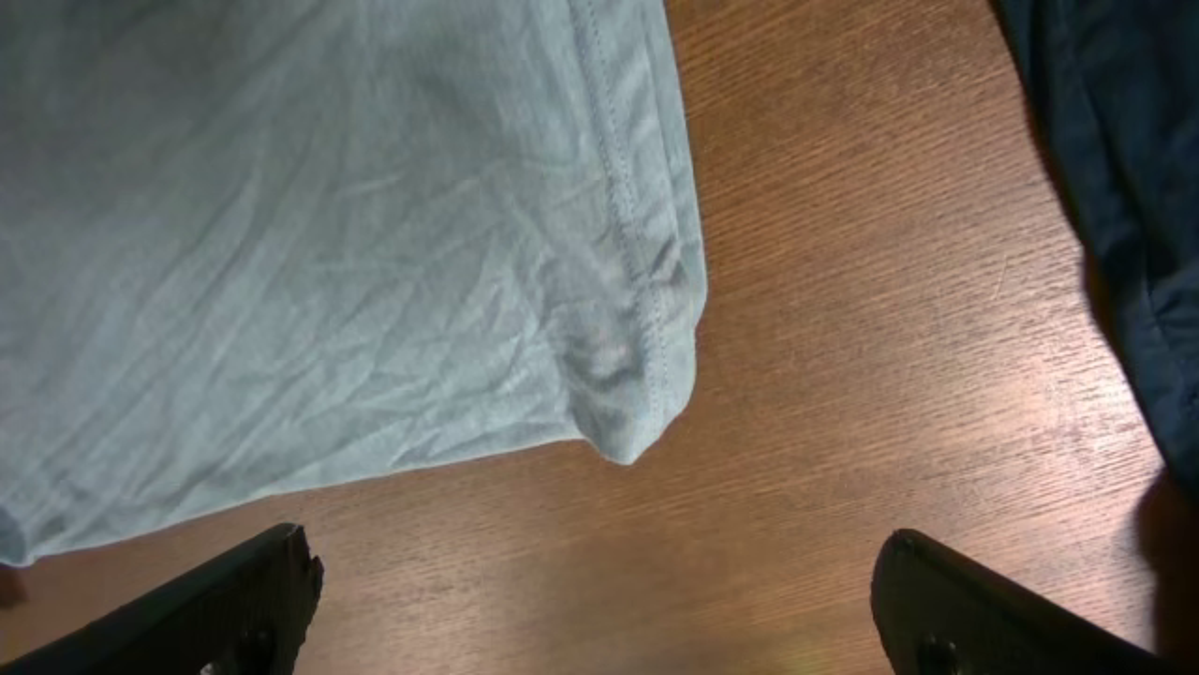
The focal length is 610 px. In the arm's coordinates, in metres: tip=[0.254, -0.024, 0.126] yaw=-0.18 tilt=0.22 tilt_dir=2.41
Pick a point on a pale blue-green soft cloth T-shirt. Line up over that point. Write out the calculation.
Pale blue-green soft cloth T-shirt: at (351, 254)
Spot straight below the gripper: (665, 318)
Gap right in the image: about -0.123 m
Gap up in the image: about 0.018 m
Image right, in the arm's axes = (cos(yaw), sin(yaw)) = (cos(-0.18), sin(-0.18)) = (0.984, -0.179)
Image up, in the arm's axes = (-sin(yaw), cos(yaw)) = (0.179, 0.984)
Move = gap right * image right + gap up * image up = -0.123 * (0.984, -0.179) + 0.018 * (0.179, 0.984) = (-0.118, 0.040) m
Target = tip + move = (0.254, -0.024) + (-0.118, 0.040) = (0.136, 0.016) m
Distance to move = sqrt((-0.118)^2 + 0.040^2) = 0.125 m
Lined up before the move (within 0.02 m)? 0.125 >= 0.02, so no
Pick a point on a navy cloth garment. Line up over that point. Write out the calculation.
Navy cloth garment: at (1106, 53)
Spot straight below the gripper: (665, 318)
Gap right in the image: about 0.117 m
Gap up in the image: about 0.085 m
Image right, in the arm's axes = (cos(yaw), sin(yaw)) = (cos(-0.18), sin(-0.18)) = (0.984, -0.179)
Image up, in the arm's axes = (-sin(yaw), cos(yaw)) = (0.179, 0.984)
Move = gap right * image right + gap up * image up = 0.117 * (0.984, -0.179) + 0.085 * (0.179, 0.984) = (0.130, 0.063) m
Target = tip + move = (0.254, -0.024) + (0.130, 0.063) = (0.384, 0.039) m
Distance to move = sqrt(0.130^2 + 0.063^2) = 0.144 m
Lined up before the move (within 0.02 m)? 0.144 >= 0.02, so no
